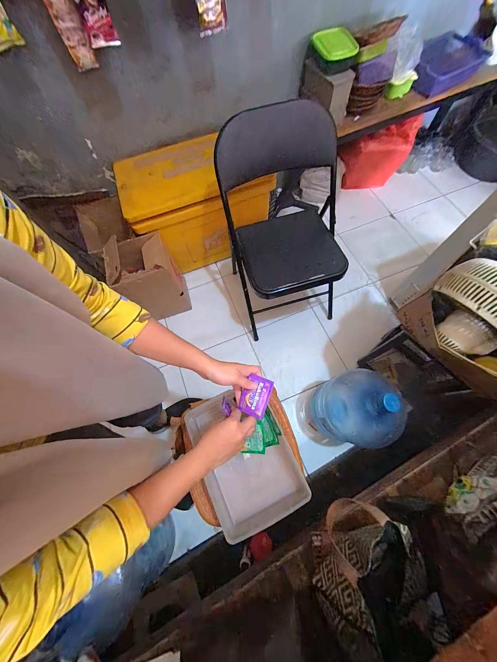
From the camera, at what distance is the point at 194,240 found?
1.218 metres

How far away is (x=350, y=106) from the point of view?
1057 mm

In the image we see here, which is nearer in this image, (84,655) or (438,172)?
(84,655)

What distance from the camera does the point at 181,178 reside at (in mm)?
1088

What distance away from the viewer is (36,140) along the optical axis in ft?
3.059

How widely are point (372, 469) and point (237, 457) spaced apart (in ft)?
2.242

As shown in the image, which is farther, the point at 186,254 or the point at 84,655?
the point at 186,254

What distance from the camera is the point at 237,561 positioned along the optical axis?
2.859 feet

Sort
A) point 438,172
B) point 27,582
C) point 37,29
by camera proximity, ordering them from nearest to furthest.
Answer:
point 27,582 → point 37,29 → point 438,172

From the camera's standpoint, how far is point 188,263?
1.332 m

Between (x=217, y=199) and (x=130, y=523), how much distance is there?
112.4 centimetres

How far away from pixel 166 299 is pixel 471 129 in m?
2.076

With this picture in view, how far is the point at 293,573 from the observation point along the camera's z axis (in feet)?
1.797

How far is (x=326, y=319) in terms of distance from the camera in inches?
51.59

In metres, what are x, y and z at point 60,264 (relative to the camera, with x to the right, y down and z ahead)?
(-0.220, -0.078, 0.272)

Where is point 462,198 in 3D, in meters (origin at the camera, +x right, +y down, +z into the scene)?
(1.418, -0.881, 1.538)

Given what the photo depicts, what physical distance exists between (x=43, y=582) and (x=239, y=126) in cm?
109.0

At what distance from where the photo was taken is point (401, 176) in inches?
61.70

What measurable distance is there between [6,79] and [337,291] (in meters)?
1.540

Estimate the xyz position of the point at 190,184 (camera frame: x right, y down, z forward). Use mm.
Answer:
(-266, -670, 1062)

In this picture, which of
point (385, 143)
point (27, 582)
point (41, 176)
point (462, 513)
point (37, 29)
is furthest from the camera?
point (385, 143)

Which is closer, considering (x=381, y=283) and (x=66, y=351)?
(x=66, y=351)

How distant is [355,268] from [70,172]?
1.574 m
